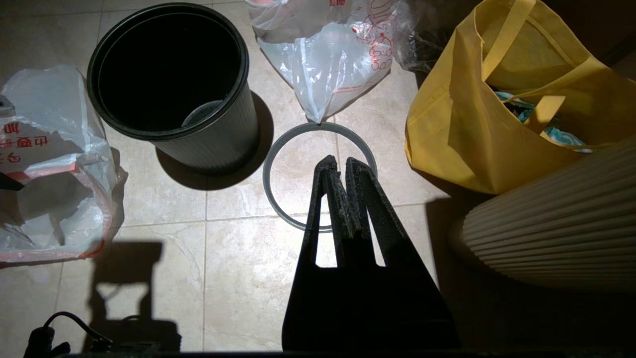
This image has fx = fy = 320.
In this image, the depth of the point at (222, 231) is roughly 26.7 inches.
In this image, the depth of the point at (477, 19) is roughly 18.4 inches.
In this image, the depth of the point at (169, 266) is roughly 25.9 inches.
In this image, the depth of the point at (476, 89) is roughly 17.8 inches.
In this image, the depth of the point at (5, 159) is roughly 23.7 inches.
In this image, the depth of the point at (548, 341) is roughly 23.9 inches.
